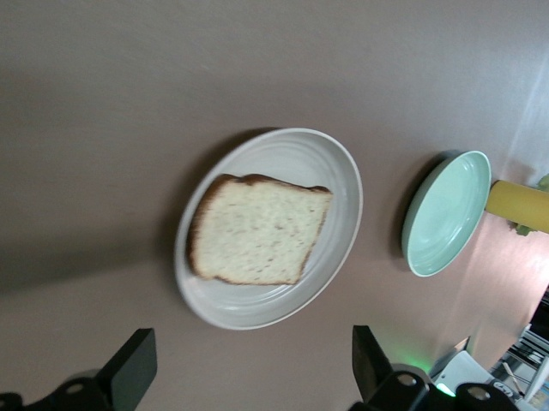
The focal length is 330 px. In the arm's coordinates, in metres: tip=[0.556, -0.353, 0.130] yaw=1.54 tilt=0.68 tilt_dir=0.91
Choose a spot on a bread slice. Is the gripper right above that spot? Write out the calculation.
Bread slice: at (256, 226)
Spot straight below the gripper: (180, 237)
Offset right in the image ≈ 0.068 m
Offset up in the image ≈ -0.016 m (measured in the arm's xy plane; from this camera angle, the point appears above the landing spot)
Image right, in the arm's axes = (cos(yaw), sin(yaw)) = (cos(1.54), sin(1.54)) = (0.031, 1.000)
Image up, in the arm's axes = (-sin(yaw), cos(yaw)) = (-1.000, 0.031)
Move = offset right · image right + offset up · image up = 0.068 · (0.031, 1.000) + (-0.016) · (-1.000, 0.031) = (0.018, 0.068) m
Goal = tip + move = (0.556, -0.353) + (0.018, 0.068) = (0.574, -0.285) m
Distance to move = √(0.018² + 0.068²) = 0.070 m
Lined up (within 0.02 m)? 0.070 ≥ 0.02, so no
